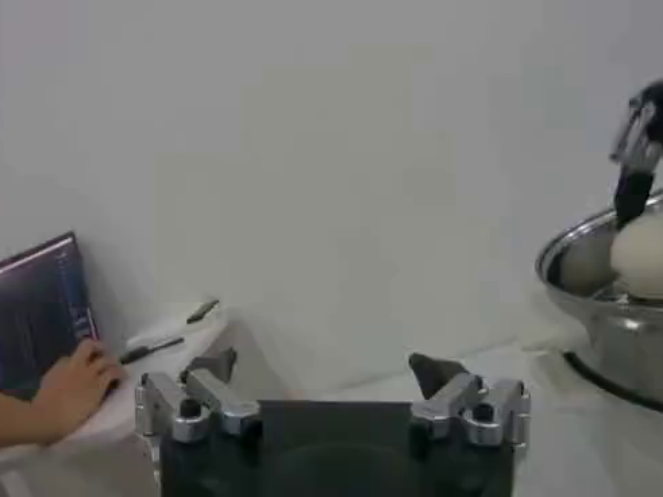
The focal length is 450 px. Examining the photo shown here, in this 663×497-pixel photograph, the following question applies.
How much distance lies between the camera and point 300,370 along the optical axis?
2.701ft

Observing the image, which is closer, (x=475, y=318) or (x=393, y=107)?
(x=393, y=107)

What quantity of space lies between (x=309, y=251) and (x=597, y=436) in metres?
0.46

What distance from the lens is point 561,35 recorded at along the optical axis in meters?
0.62

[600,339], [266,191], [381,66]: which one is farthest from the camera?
[266,191]

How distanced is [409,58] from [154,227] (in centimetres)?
51.3

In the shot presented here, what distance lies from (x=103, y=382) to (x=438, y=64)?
633mm

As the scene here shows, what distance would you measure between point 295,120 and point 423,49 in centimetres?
21.7

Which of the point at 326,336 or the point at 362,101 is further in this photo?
the point at 326,336

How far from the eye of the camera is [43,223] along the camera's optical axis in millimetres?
815

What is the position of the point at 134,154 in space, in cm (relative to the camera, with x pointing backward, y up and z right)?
(-76.0, 16.5, -34.7)

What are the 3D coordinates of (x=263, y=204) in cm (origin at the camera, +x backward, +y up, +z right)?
(-75.1, 7.4, -11.5)

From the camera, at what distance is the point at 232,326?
2.677ft

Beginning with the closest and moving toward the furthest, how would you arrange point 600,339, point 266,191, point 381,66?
point 600,339
point 381,66
point 266,191

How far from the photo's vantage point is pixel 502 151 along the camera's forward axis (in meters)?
0.68

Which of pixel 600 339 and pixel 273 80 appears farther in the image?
pixel 273 80

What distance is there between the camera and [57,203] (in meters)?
0.80

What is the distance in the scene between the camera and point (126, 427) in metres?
0.46

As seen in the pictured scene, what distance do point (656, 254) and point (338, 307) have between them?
20.19 inches

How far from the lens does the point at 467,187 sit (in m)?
0.70

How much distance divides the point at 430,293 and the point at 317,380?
0.26 metres

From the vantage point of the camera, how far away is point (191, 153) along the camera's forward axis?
746mm

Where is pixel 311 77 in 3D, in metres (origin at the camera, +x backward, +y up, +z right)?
(-0.690, 0.265, -0.032)
